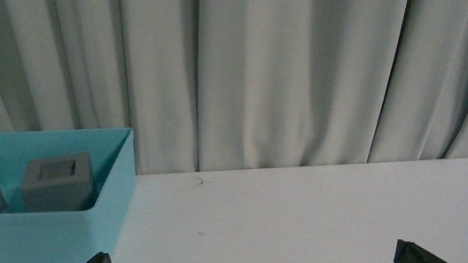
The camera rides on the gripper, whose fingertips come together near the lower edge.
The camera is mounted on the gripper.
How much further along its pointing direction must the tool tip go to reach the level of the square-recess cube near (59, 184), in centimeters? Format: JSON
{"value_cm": 33.3}

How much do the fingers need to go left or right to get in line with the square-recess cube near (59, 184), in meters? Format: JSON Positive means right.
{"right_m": -0.215}

